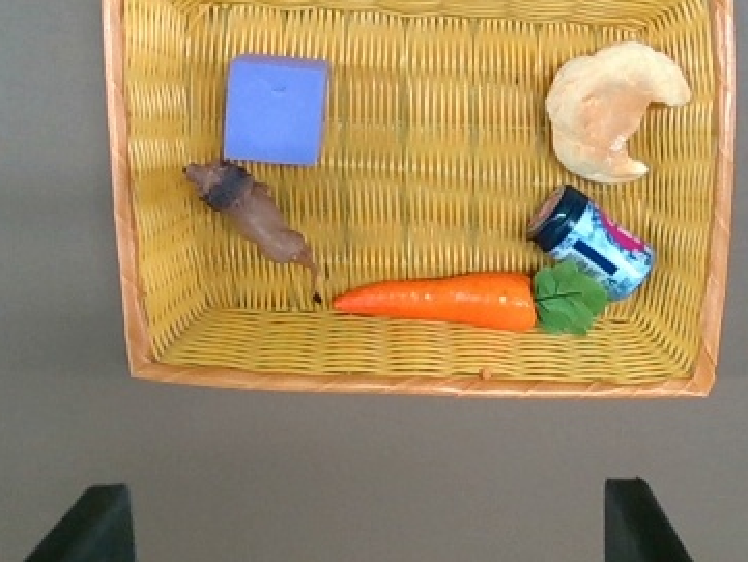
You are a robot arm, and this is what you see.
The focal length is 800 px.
(1) Along the gripper's pointing direction, how far is the fingertip plane from the basket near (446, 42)? (Unit: cm)
Solution: The basket: 40.3 cm.
(2) How far must I translate sideways so my jaws align with the basket? (Unit: cm)
Solution: 2.9 cm to the right, roughly.
(3) Quick one: in the hand's frame, is the basket up or down from the tool line, and how far? (Unit: cm)
Solution: 12.2 cm up.
